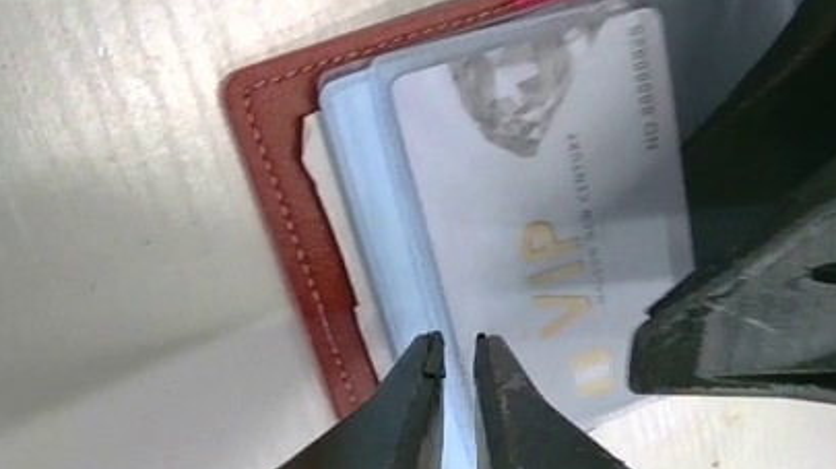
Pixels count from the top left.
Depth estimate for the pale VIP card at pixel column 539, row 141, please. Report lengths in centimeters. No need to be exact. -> Approx. 17cm
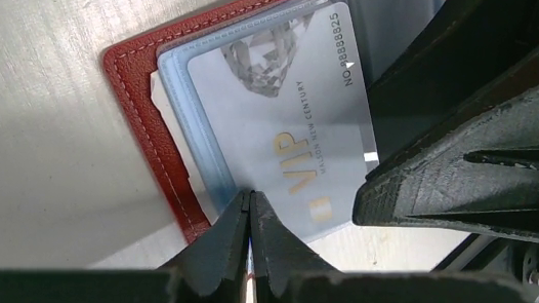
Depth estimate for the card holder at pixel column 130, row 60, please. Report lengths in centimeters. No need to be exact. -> Approx. 12cm
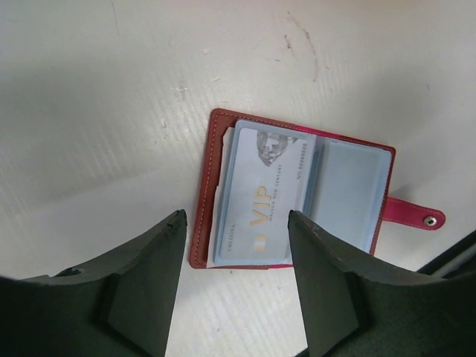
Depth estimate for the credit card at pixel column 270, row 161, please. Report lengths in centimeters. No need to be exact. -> Approx. 19cm
